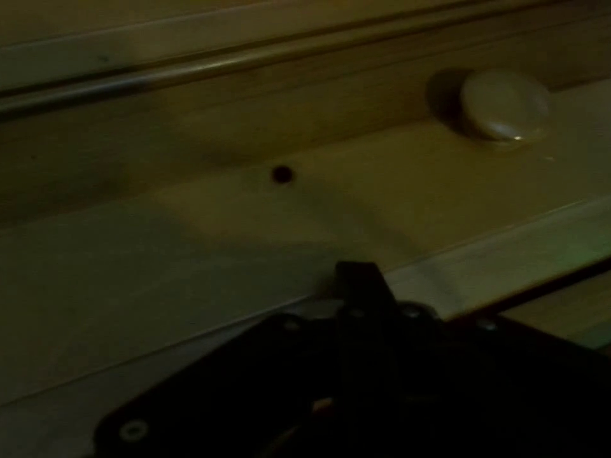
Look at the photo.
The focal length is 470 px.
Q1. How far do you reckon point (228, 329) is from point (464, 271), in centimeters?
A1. Around 9.4 centimetres

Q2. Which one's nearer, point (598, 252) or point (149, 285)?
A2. Point (149, 285)

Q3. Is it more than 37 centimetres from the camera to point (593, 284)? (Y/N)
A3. N

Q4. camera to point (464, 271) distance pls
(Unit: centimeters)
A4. Around 18.7 centimetres

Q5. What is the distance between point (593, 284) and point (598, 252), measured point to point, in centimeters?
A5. Around 1.3 centimetres

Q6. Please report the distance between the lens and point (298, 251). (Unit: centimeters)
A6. Around 18.3 centimetres

